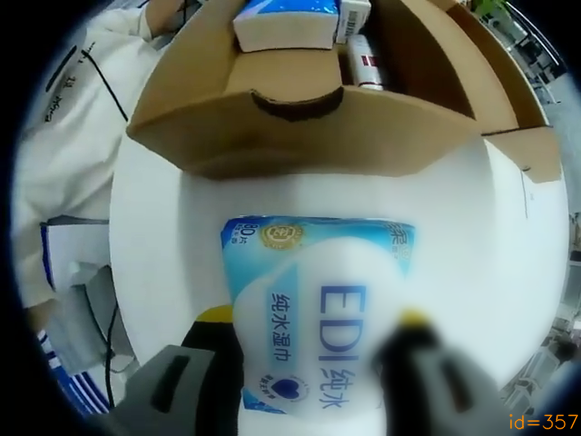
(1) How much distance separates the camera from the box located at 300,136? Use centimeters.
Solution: 7.8 cm
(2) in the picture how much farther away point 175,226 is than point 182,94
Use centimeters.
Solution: 6.2 cm
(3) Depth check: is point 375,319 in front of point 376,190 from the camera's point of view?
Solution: Yes
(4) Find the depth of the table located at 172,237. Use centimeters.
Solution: 14.3 cm
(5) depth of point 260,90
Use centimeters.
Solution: 14.0 cm
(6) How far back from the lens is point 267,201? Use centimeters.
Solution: 14.2 cm
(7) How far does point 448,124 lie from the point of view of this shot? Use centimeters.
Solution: 5.2 cm
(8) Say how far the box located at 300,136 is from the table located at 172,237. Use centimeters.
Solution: 14.4 cm
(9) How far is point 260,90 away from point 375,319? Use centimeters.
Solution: 18.7 cm
